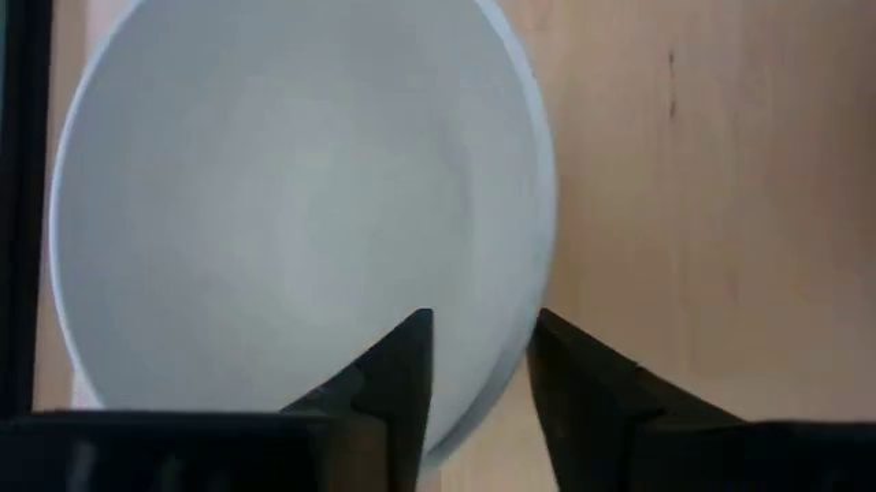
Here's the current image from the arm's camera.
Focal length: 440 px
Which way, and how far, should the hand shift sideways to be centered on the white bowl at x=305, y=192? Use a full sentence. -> With respect to the gripper tips, the lateral displacement of the white bowl at x=305, y=192 is 61 millimeters left.
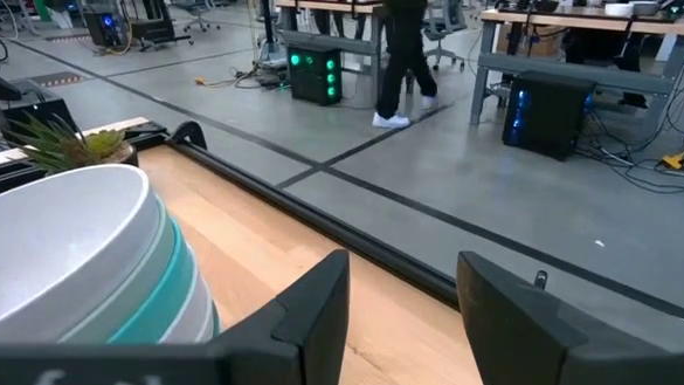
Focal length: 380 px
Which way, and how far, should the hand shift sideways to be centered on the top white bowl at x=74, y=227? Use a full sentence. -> With respect to the gripper tips, the lateral displacement of the top white bowl at x=74, y=227 is 202 millimeters left.
